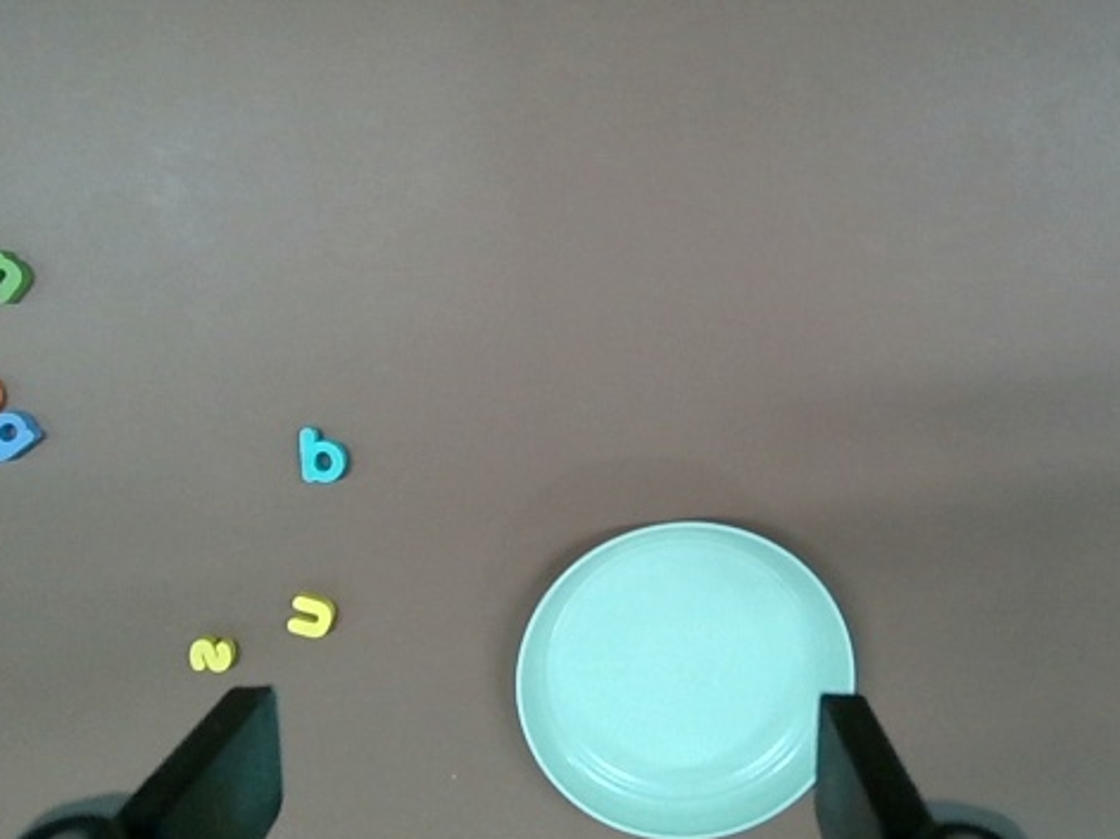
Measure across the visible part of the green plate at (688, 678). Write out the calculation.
Physical span ≈ 19.8 cm
Edges: (614, 825), (748, 534)
Span in pixels = √((748 − 614)² + (825 − 534)²) = 320 px
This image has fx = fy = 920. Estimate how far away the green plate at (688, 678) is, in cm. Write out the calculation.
Distance = focal length × physical span / span in pixels = 920 × 19.8 / 320 = 56.9 cm
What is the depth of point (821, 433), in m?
0.54
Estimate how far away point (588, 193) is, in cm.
52.3
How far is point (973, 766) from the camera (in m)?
0.58
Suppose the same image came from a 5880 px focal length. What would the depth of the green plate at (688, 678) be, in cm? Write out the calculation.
Distance = focal length × physical span / span in pixels = 5880 × 19.8 / 320 = 363.8 cm
